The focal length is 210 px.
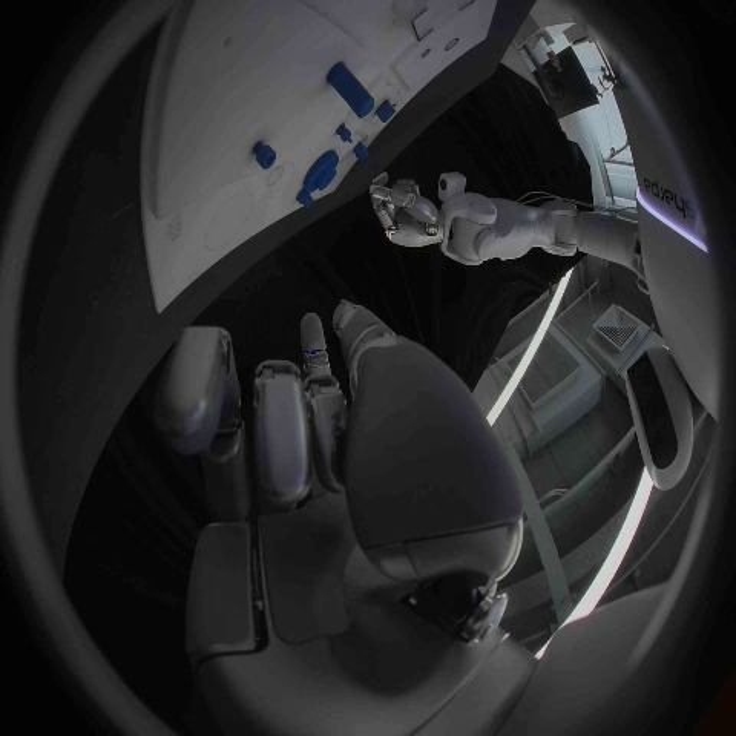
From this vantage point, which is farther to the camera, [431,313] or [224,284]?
[431,313]

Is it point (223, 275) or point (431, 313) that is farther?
point (431, 313)

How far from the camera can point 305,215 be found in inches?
14.94

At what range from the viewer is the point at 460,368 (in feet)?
3.391

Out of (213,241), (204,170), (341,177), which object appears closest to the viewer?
(204,170)

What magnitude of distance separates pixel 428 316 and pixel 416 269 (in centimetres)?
18.4

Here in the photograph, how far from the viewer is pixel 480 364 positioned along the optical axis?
110.1 cm

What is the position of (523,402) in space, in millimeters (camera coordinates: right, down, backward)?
(1735, 300, -1812)

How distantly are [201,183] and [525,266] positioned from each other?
1.458 metres

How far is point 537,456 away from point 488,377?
0.892 metres

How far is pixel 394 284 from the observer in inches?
32.17

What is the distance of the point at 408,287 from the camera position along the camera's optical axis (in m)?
0.837

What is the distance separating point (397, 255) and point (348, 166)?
489mm

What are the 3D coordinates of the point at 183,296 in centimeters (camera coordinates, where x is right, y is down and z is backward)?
(-21.1, -6.7, -18.2)

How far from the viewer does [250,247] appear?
0.890ft

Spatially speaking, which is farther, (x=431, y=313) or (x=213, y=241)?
(x=431, y=313)

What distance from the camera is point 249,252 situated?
27.9 centimetres

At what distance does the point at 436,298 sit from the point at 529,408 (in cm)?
178.7

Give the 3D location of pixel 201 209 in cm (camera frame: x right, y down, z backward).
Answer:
(-12.8, -10.1, -11.5)

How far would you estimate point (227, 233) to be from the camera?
6.96 inches

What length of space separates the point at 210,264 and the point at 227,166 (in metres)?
0.126

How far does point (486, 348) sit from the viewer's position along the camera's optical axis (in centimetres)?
109.4

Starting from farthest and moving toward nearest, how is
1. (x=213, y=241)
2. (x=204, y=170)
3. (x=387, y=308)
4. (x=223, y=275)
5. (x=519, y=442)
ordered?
1. (x=519, y=442)
2. (x=387, y=308)
3. (x=223, y=275)
4. (x=213, y=241)
5. (x=204, y=170)
